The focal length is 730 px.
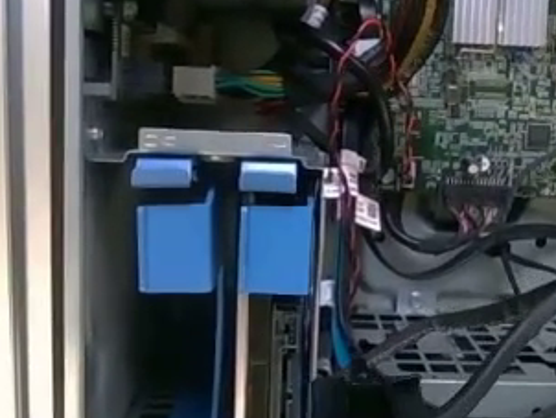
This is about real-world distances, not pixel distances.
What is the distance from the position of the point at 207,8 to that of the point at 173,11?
61 mm

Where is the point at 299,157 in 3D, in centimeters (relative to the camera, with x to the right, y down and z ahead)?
(0.6, -1.5, 21.2)

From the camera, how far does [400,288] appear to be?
36.3 centimetres

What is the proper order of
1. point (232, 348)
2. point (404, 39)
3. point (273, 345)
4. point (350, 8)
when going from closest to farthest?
point (273, 345) < point (232, 348) < point (404, 39) < point (350, 8)

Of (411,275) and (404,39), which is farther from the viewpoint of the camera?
(411,275)

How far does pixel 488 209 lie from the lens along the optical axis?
34.1 centimetres

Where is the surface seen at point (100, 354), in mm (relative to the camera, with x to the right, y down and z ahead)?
(-58, 47, 242)

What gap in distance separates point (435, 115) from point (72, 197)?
195 mm

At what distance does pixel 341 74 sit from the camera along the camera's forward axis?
28.7 cm

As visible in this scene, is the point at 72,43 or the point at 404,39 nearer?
the point at 72,43

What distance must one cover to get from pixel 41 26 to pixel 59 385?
0.690 feet

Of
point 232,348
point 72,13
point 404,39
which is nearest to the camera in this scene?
point 72,13

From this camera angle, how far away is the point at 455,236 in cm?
33.9

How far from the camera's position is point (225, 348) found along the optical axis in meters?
0.25

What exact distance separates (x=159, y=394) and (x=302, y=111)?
0.432 ft

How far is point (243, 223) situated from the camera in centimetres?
21.2

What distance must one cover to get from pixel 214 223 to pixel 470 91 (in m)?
0.17

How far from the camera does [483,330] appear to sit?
1.122ft

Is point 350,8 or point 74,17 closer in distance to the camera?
point 74,17

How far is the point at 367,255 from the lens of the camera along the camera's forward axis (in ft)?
1.18

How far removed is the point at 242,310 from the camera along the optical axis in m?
0.22

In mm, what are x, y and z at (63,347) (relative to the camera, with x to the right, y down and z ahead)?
(-60, 39, 209)
